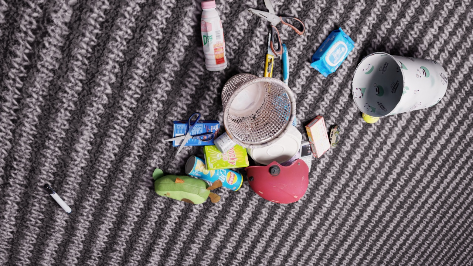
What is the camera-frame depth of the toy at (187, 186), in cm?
118.1
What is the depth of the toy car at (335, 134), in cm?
135.3
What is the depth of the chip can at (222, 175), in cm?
123.0
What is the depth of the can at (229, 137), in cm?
117.3
